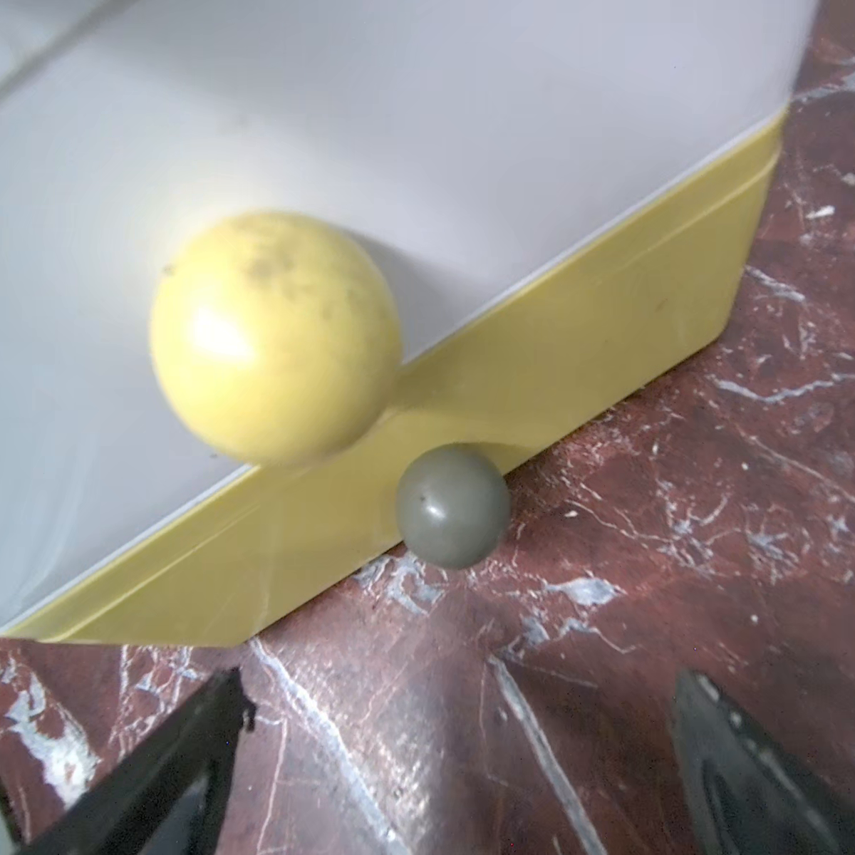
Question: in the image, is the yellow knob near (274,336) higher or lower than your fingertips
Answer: Higher.

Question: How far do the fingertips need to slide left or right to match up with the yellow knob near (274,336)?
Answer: Left: 1.8 cm.

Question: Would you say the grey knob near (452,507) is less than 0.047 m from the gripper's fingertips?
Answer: Yes.

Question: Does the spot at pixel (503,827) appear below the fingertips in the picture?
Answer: Yes.

